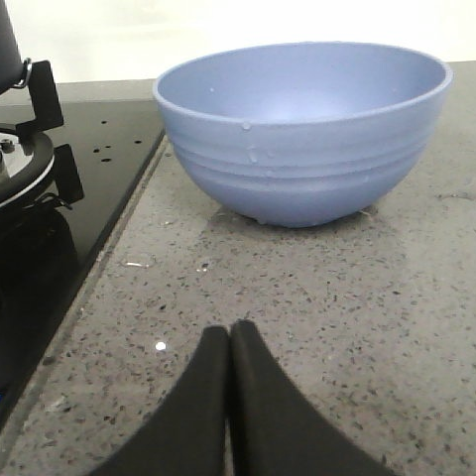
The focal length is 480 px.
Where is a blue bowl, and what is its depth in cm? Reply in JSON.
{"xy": [303, 128], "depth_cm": 18.8}
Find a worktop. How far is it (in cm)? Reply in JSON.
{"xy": [407, 327], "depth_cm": 19.2}
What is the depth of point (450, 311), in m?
0.198
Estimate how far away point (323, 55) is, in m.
0.303
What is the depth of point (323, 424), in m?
0.073
